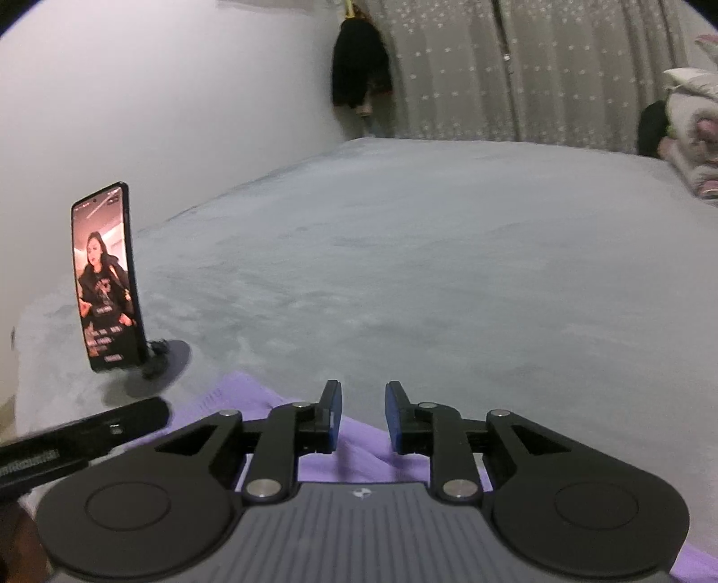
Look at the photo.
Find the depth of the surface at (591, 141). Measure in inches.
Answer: Estimated at 65.3 in.
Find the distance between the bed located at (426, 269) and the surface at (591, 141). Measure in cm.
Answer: I'd say 230.3 cm.
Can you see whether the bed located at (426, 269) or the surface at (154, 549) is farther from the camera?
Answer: The farther one is the bed located at (426, 269).
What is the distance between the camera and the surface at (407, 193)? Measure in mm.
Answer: That's 593 mm.
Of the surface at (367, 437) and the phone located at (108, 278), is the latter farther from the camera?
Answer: Yes
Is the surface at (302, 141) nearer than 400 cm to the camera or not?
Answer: Yes
